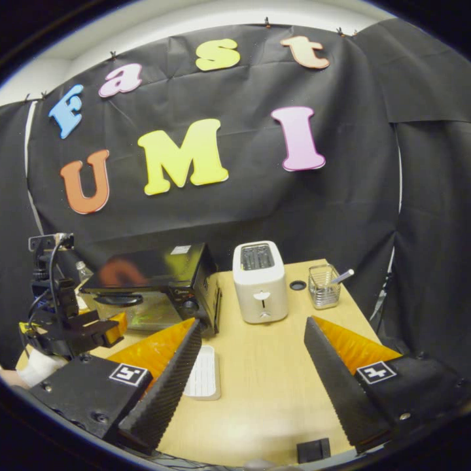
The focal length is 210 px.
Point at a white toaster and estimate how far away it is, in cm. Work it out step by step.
Location: (258, 262)
Edge pixels: (236, 286), (284, 278)
Apparent span = sqrt((284 - 236)**2 + (286 - 278)**2) = 49 px
True span ~ 11.1 cm
Depth = focal length * true span / apparent span = 210 * 11.1 / 49 = 47.6 cm
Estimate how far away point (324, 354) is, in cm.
9.3
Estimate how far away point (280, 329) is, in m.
0.481
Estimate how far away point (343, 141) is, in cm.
68.6
